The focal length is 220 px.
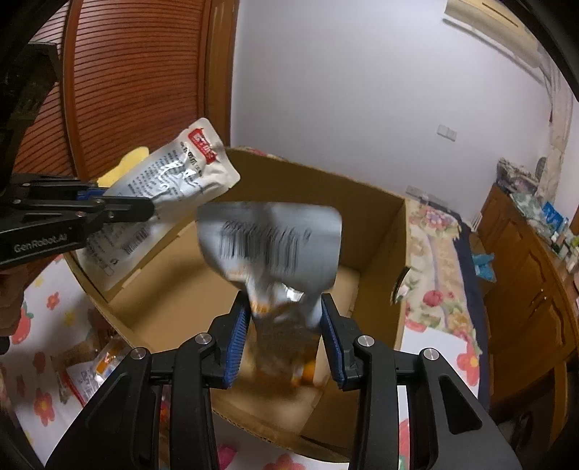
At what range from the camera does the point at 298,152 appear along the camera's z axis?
1.96 meters

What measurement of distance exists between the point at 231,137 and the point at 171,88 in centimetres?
144.9

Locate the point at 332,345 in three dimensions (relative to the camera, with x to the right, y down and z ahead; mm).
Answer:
(20, 43, 81)

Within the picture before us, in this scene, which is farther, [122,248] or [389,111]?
[389,111]

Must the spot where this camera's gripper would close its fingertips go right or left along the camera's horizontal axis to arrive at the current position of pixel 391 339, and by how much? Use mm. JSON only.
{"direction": "right", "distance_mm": 60}

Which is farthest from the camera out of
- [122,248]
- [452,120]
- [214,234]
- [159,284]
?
[452,120]

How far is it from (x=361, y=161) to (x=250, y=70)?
4.357 ft

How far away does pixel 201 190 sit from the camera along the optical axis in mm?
186

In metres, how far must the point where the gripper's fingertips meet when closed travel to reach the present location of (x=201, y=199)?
0.12

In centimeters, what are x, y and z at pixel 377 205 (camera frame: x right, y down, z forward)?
(10.6, -3.8, 23.1)

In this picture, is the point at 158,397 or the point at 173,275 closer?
the point at 158,397

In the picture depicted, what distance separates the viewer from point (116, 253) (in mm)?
140

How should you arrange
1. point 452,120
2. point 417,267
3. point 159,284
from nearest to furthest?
point 159,284 < point 417,267 < point 452,120

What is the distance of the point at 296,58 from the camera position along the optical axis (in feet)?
4.58

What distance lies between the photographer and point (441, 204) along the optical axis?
1611mm

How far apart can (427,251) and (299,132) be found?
152.0 cm

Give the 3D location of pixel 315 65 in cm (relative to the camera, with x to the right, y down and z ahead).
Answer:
(25.8, -141.2, 139.4)

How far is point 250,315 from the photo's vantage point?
109 mm

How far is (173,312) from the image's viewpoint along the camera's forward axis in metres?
0.23

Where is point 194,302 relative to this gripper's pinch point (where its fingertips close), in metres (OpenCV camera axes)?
(-0.106, 0.039, 0.114)

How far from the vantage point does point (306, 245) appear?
0.327ft

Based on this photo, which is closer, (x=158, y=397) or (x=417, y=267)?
(x=158, y=397)

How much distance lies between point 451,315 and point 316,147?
67.41 inches

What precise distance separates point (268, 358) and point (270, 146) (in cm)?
214.7

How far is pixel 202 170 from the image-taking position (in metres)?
0.18

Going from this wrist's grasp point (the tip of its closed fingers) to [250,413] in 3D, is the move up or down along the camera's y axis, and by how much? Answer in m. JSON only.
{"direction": "down", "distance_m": 0.121}

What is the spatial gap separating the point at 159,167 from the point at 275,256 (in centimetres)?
13.0
